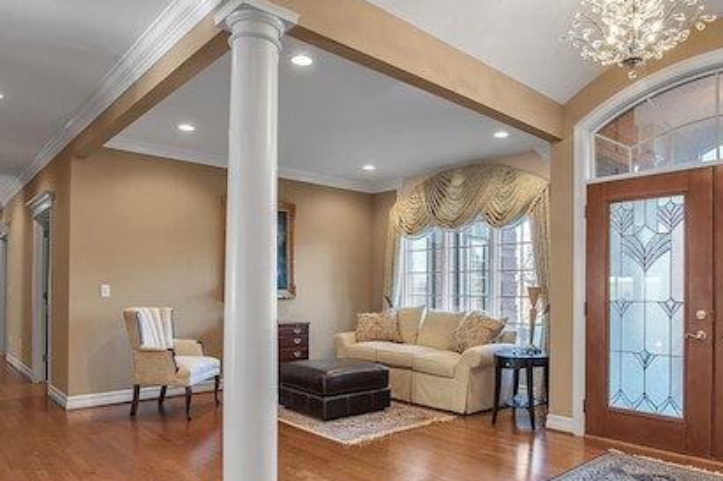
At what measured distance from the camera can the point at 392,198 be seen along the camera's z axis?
25.7 feet

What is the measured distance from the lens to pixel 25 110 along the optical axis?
16.6 feet

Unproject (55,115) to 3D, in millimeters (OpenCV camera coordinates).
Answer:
(-2743, -1106, 5190)

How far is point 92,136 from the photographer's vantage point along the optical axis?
15.9 ft

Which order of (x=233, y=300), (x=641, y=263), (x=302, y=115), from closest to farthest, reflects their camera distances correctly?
(x=233, y=300)
(x=641, y=263)
(x=302, y=115)

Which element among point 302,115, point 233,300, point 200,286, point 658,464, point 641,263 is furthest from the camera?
point 200,286

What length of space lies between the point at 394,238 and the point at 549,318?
3201 mm

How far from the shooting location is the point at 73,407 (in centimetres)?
526

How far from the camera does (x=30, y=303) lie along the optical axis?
23.8 ft

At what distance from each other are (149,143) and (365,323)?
3165mm

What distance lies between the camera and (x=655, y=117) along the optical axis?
4116 mm

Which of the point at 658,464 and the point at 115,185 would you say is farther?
the point at 115,185

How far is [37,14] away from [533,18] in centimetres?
300

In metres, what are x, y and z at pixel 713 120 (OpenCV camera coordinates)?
(2.51, -0.85, 3.79)

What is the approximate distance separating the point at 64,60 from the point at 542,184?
4.40 meters

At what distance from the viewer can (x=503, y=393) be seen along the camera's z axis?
5.39 metres

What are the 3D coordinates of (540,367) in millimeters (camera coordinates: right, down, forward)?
(1805, 1280, 5245)

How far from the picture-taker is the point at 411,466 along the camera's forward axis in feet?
11.5

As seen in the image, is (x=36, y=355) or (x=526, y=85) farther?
(x=36, y=355)

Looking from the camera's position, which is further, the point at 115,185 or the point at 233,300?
the point at 115,185

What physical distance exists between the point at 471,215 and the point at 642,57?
3.71 m

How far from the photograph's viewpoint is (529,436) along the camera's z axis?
13.8ft

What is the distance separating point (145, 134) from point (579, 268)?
4.35 metres
